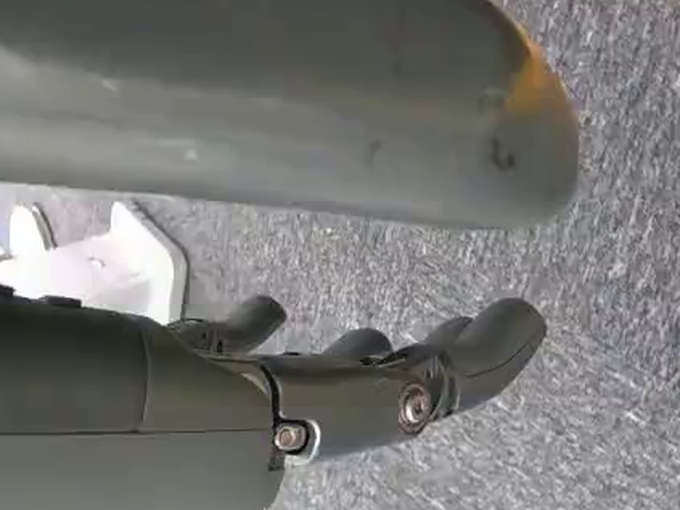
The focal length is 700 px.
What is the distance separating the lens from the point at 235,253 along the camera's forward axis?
1.11 m

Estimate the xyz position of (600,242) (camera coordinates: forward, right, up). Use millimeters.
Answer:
(626, 236, 12)

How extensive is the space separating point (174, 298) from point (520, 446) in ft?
2.37

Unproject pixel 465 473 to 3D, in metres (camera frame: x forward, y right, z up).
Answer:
(0.786, 0.143, -0.248)

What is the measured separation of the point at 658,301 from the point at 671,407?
0.09 metres

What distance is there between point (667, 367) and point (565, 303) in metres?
0.11

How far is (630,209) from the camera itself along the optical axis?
23.59 inches

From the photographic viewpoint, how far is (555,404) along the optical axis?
682 millimetres

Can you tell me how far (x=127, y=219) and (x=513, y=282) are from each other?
0.84 m

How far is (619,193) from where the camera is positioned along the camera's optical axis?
1.990ft

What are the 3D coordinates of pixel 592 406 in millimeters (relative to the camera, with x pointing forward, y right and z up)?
(650, 238, -143)

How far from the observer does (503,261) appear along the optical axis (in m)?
0.71

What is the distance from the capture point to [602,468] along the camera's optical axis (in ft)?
2.13

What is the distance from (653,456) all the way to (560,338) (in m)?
0.13

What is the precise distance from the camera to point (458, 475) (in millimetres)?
791

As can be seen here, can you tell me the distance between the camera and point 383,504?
90.0cm

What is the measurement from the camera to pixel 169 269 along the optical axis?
1.22 m
